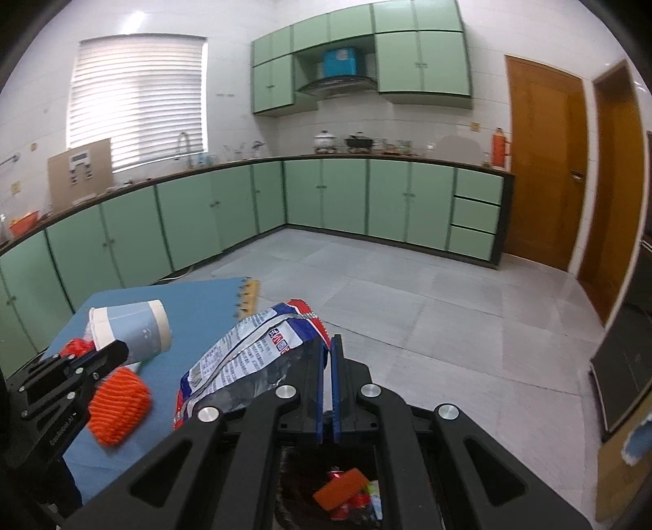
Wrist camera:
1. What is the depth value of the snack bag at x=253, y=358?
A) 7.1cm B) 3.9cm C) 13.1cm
C)
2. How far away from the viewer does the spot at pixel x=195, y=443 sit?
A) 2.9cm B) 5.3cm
B)
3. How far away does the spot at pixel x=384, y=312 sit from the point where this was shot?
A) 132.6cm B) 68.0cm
A)
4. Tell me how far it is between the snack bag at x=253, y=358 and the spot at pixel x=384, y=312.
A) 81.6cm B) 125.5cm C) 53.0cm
B)
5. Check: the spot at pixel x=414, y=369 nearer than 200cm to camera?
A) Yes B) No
A)
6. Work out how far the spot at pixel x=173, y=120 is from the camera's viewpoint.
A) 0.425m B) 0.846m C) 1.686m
C)
